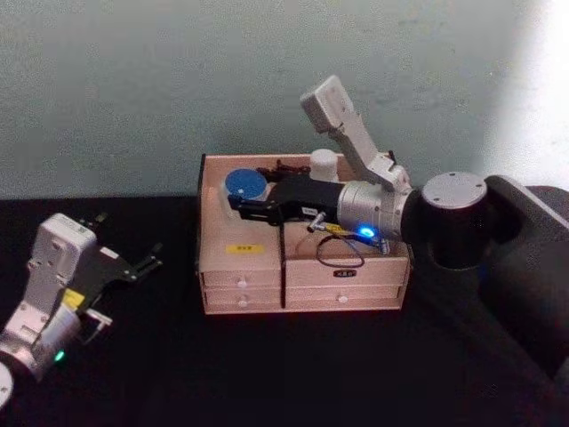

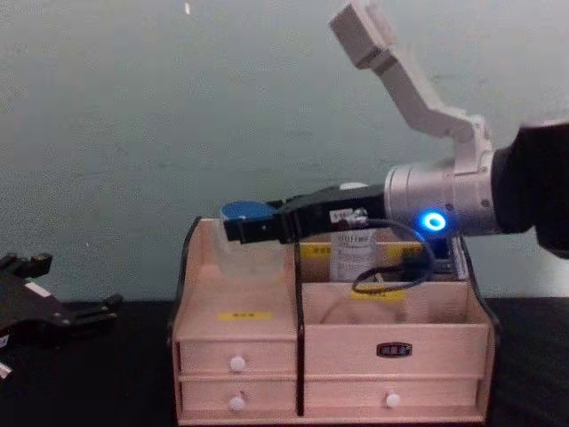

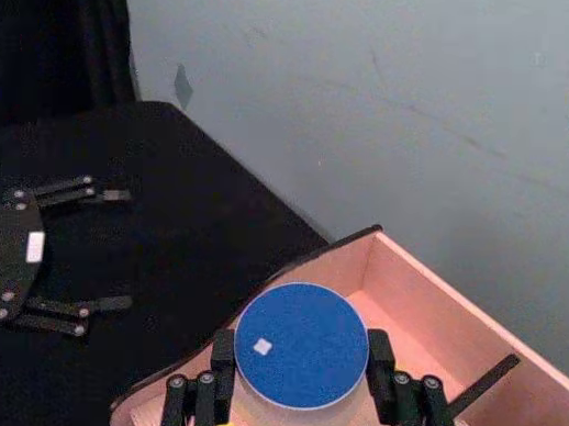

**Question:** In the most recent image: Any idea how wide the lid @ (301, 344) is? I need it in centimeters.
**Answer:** roughly 4.7 cm

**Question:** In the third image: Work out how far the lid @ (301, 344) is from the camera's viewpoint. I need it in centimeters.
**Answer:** roughly 15.1 cm

